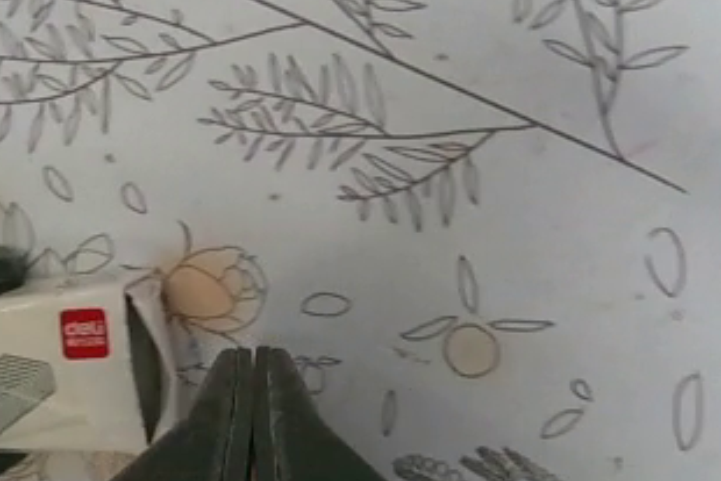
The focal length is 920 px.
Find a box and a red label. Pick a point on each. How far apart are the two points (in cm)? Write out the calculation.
Box: at (59, 363), depth ≈ 15.8 cm
Red label: at (84, 324), depth ≈ 15.5 cm
Difference in the image plane ≈ 0.9 cm
Depth difference = 15.8 - 15.5 = 0.3 cm
Straight-line distance = √(difference in the image plane² + depth difference²) = √(0.9² + 0.3²) = 0.9 cm
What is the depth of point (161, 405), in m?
0.16
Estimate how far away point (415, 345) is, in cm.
15.5
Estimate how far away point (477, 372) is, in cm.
15.2
